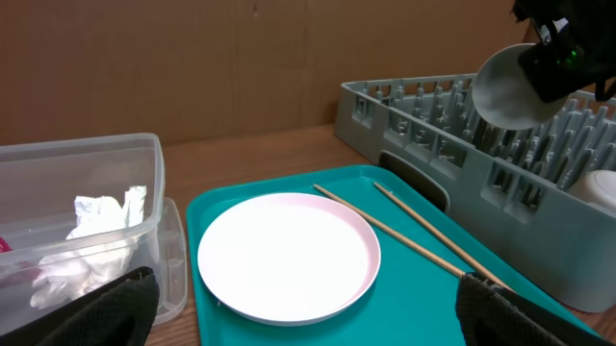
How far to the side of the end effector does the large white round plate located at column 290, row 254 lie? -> Left 2.0 centimetres
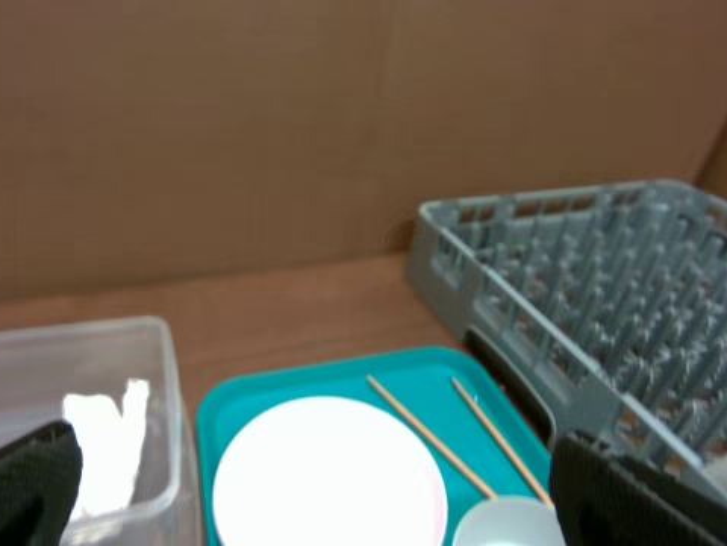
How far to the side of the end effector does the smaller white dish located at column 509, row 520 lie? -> Right 14.6 centimetres
